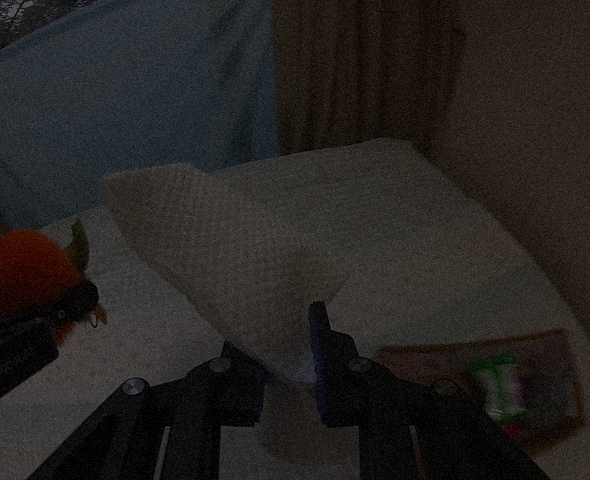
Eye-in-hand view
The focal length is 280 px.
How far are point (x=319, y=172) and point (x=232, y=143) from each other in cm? 38.5 centimeters
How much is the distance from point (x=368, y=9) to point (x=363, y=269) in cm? 65.3 centimeters
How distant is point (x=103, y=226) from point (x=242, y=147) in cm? 51.7 centimeters
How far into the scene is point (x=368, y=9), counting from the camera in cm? 53.7 centimeters
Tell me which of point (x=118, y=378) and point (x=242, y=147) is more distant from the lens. Point (x=242, y=147)
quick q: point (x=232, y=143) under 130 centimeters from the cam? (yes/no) Yes
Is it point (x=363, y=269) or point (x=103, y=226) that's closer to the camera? Point (x=363, y=269)
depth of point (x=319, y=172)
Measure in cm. 64.1 centimeters
